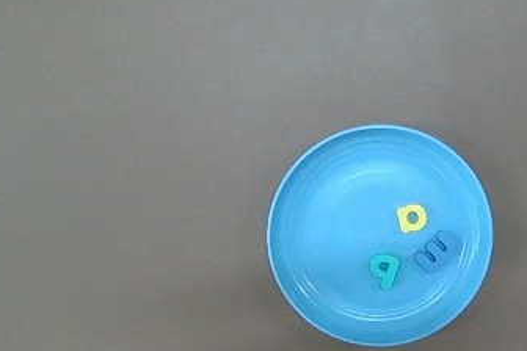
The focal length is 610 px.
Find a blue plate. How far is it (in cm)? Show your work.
Position in the image: (381, 238)
Edges: (268, 235), (491, 235)
Size in pixels = 491 - 268 = 223 px
Physical size ≈ 19.4 cm
Distance from the camera = focal length × physical size / size in pixels = 610 × 19.4 / 223 = 53.1 cm
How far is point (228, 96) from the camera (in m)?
0.53
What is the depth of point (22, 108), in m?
0.53
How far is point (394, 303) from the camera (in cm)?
55.6
